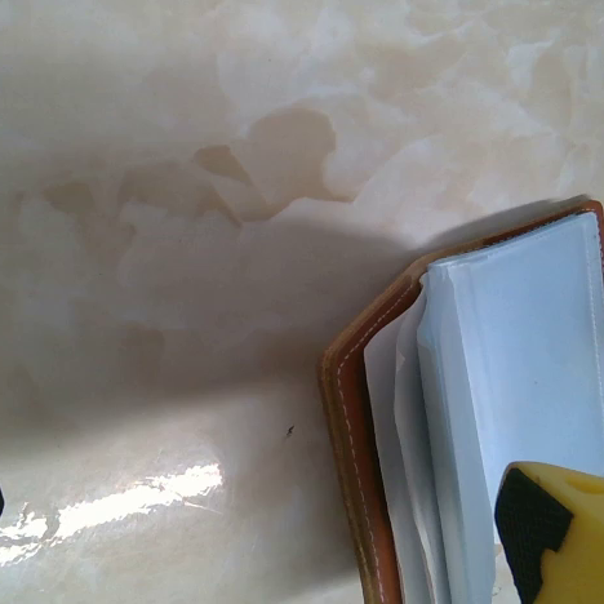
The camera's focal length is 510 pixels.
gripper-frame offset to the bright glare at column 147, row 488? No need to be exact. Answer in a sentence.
The arm brings its fingertips to the bright glare at column 147, row 488 by translating the gripper 1 inch left, 1 inch down and 1 inch forward.
